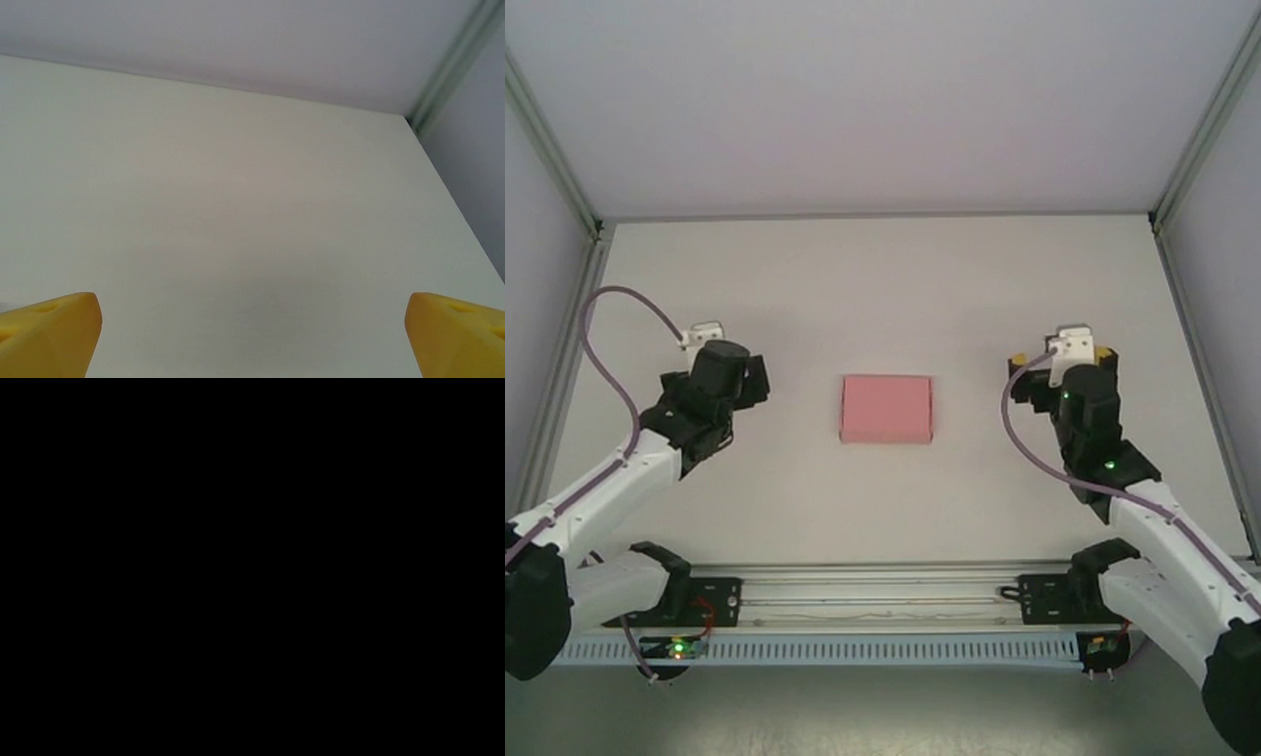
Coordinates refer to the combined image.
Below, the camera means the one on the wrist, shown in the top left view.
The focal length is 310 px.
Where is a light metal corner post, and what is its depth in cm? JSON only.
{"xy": [454, 63], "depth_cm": 50.5}
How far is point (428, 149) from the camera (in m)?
0.55
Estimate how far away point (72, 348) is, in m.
0.08
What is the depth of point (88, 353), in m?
0.09
